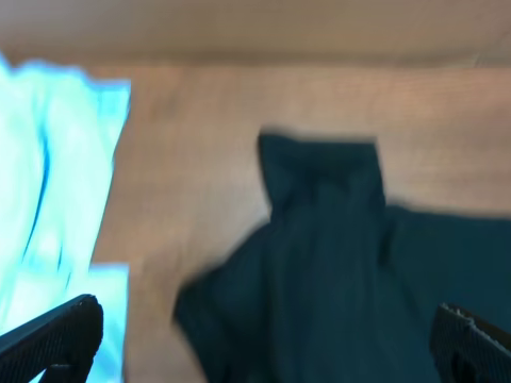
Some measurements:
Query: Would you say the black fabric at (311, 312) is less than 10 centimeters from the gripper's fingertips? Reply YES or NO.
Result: NO
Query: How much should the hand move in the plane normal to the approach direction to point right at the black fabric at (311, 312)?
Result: right 4.5 centimeters, then down 19.8 centimeters
